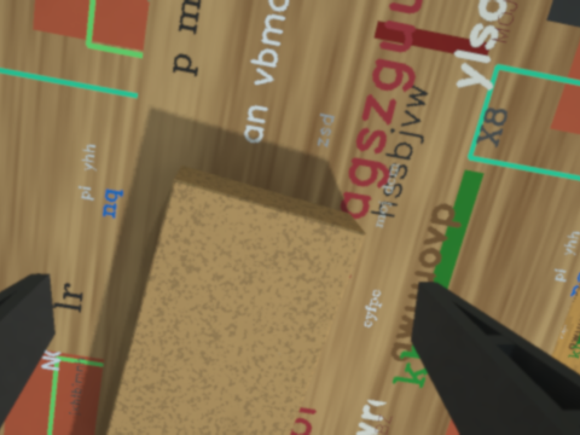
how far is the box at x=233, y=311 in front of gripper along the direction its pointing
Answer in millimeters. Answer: 79 millimeters
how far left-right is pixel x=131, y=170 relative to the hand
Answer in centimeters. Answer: left: 4.5 centimeters
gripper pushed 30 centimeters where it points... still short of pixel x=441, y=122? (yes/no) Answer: no
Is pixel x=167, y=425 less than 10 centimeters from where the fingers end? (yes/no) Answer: no
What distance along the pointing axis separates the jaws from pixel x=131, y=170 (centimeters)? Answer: 11.0 centimeters
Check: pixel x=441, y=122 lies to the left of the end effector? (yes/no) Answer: no
